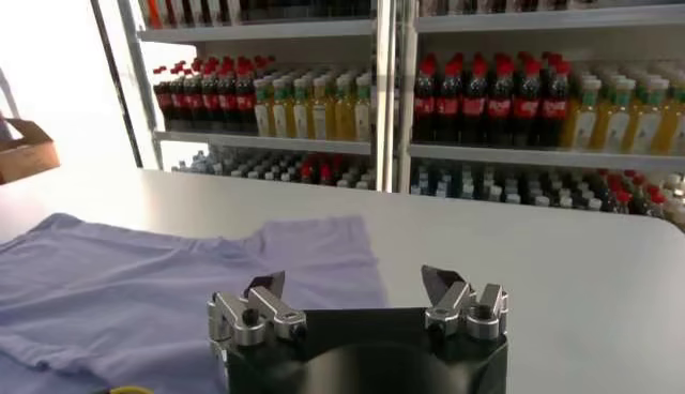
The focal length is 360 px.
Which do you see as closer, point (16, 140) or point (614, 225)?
point (614, 225)

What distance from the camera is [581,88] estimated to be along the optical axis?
37.74 inches

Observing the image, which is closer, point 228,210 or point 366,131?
point 228,210

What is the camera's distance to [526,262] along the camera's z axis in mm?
437

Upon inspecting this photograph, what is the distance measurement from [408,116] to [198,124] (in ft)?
2.61

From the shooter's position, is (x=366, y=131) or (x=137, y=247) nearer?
(x=137, y=247)

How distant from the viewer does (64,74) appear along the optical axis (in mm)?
2255

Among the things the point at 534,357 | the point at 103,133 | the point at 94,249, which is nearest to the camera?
the point at 534,357

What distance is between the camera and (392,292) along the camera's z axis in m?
0.40

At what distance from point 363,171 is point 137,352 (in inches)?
43.13

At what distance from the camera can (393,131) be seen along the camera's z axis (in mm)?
1061

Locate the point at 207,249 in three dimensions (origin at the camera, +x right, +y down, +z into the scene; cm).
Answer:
(-19.1, 6.6, 48.4)

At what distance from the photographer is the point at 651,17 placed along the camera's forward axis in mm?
837

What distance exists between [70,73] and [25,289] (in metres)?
2.46

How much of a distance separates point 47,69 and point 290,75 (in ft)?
6.75

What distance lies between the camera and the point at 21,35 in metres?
2.23

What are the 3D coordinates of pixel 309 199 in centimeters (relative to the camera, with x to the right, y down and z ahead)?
(-6.3, -0.3, 61.7)

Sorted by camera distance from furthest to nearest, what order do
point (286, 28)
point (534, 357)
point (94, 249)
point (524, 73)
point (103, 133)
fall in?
point (103, 133) → point (286, 28) → point (524, 73) → point (94, 249) → point (534, 357)

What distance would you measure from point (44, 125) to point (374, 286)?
3089 mm

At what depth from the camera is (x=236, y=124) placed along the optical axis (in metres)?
1.30

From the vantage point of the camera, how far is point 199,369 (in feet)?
1.00

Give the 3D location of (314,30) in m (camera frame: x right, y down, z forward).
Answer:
(-0.097, -0.515, 1.067)

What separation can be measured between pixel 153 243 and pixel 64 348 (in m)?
0.19
